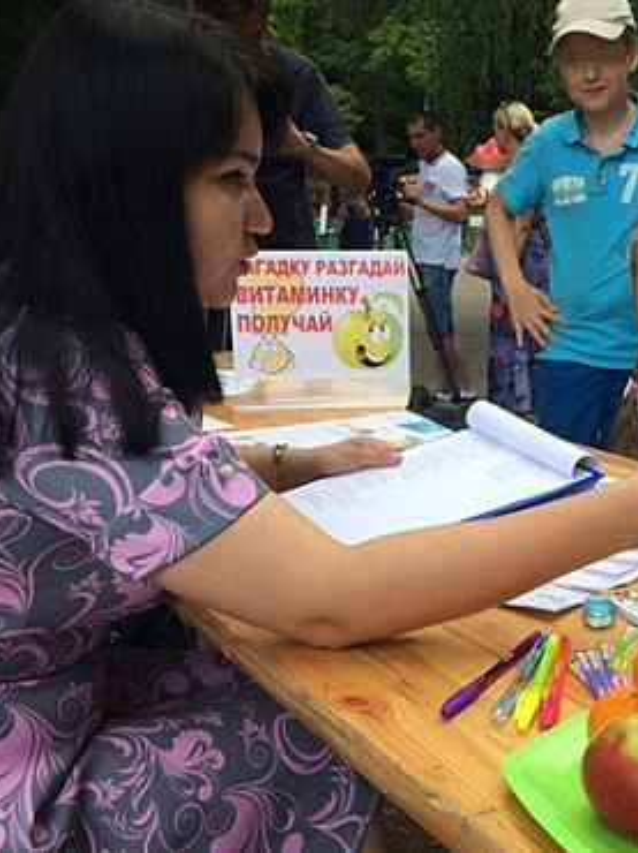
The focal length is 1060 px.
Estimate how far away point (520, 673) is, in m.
1.094
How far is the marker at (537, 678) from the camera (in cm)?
108.3
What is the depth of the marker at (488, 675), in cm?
111.0
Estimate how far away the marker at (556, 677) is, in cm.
108.3
